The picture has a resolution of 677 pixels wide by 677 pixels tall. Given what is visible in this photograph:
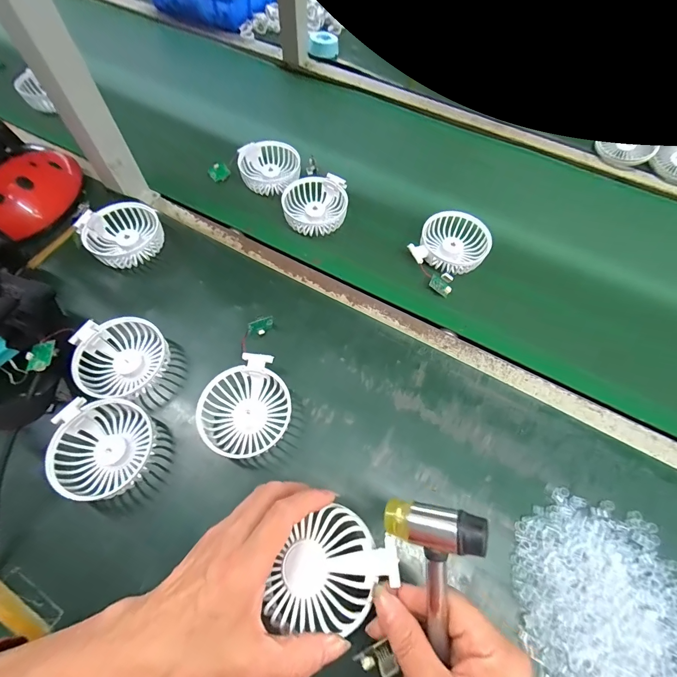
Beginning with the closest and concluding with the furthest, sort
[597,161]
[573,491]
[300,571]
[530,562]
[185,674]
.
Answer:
1. [185,674]
2. [300,571]
3. [530,562]
4. [573,491]
5. [597,161]

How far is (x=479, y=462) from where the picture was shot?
1.169ft

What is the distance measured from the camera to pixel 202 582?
0.709 ft

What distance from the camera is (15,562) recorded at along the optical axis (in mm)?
332

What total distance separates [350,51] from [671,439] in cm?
81.6

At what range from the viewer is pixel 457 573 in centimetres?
31.4

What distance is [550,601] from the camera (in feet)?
0.969

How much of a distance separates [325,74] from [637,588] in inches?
33.95

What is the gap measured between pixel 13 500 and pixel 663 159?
94.8 cm

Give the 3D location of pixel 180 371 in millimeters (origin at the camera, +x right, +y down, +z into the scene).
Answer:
(-180, 38, 402)

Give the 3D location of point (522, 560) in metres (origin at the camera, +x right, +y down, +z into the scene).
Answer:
(0.164, 0.198, 0.315)

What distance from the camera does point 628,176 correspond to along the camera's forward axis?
0.554 m

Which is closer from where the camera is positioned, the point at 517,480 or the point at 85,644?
the point at 85,644

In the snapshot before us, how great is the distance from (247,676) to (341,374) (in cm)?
25.1

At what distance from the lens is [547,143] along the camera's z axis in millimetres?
584

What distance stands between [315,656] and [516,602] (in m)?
0.194

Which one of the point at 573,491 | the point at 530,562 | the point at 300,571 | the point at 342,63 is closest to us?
the point at 300,571

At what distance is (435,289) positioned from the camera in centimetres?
44.9

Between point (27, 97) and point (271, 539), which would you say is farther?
point (27, 97)

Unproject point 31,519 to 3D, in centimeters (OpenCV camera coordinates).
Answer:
(-29.1, 17.1, 33.5)

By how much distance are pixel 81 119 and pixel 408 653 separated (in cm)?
57.0

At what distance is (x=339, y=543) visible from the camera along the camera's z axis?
9.84 inches

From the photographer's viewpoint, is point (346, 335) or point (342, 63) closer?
point (346, 335)
